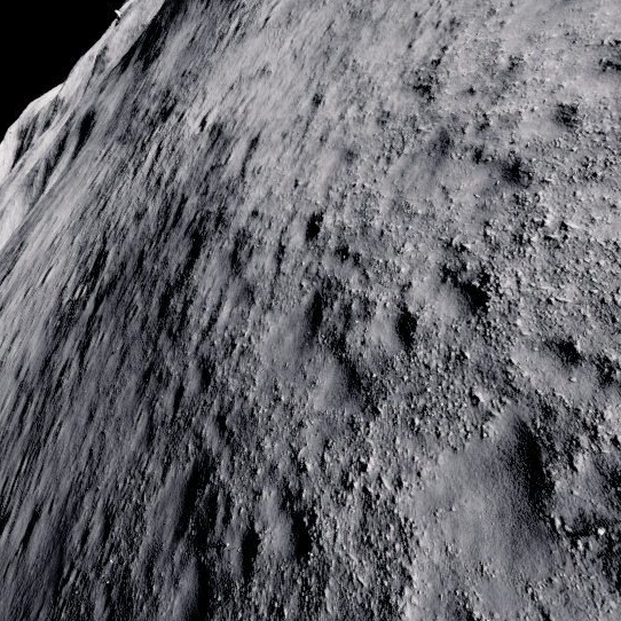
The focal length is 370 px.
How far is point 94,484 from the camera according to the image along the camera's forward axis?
9604 mm

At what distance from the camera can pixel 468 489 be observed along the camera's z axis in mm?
4139

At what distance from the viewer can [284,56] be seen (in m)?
15.9

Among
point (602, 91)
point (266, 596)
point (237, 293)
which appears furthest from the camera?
point (237, 293)

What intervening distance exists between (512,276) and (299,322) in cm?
373

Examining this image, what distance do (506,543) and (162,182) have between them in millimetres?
19065

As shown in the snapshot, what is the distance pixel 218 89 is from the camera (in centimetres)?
2040

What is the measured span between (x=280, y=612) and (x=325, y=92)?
12.8 meters

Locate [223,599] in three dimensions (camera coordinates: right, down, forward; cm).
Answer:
(-130, 434, 557)

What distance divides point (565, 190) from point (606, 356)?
248 cm

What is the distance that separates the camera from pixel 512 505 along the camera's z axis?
382 cm

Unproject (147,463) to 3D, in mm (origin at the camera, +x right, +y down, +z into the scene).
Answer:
(-3729, 3485, 8411)

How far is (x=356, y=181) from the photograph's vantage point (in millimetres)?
8139

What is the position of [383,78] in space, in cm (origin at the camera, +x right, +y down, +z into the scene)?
(195, -621, 971)

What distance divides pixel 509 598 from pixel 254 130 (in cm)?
1448

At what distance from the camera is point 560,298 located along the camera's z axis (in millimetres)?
4439

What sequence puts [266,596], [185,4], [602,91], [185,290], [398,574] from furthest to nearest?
[185,4], [185,290], [602,91], [266,596], [398,574]

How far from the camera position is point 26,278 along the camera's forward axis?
92.1 feet

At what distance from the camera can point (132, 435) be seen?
9362 mm

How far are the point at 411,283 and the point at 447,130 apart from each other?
11.6 feet

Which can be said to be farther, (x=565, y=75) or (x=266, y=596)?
(x=565, y=75)

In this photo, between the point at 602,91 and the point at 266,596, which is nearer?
the point at 266,596

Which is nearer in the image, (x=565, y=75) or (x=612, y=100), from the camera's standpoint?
(x=612, y=100)
